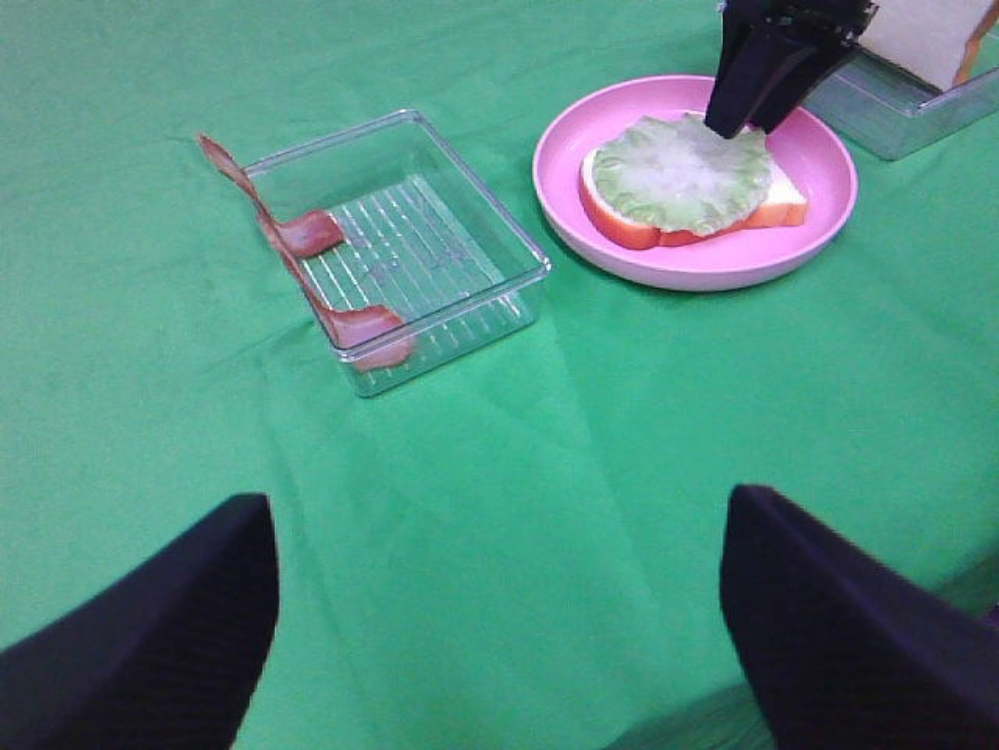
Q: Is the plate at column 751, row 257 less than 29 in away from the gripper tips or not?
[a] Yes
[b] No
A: [a]
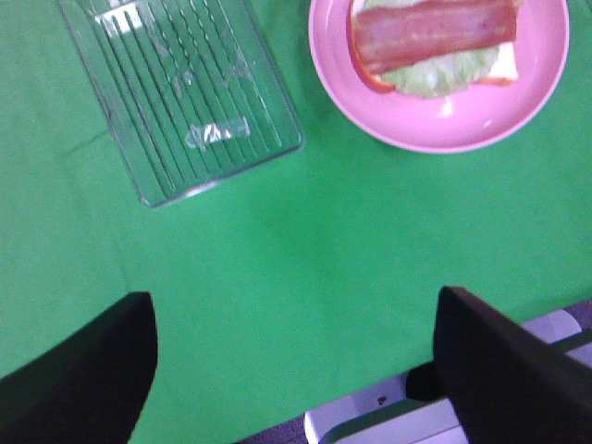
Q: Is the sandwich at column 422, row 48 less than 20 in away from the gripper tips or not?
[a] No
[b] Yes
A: [b]
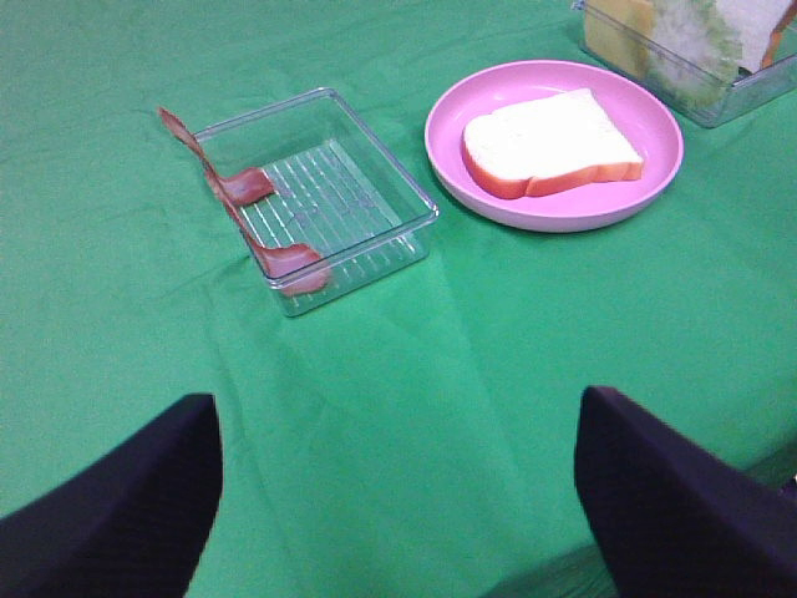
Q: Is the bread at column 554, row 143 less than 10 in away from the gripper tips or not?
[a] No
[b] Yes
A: [a]
